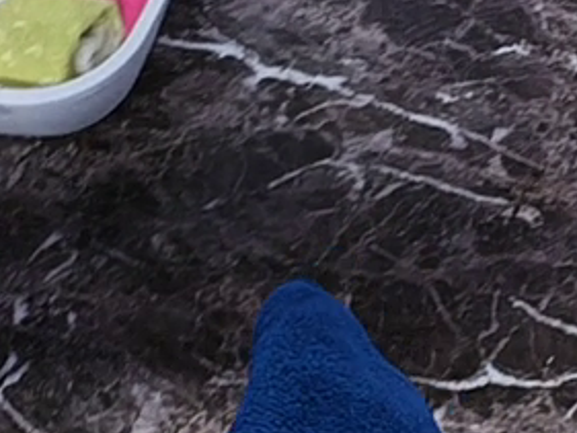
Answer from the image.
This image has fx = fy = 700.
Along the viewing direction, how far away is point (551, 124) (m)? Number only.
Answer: 0.441
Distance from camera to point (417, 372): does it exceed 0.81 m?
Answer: No.
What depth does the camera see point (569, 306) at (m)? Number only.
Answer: 0.392
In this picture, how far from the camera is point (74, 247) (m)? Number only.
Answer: 0.387
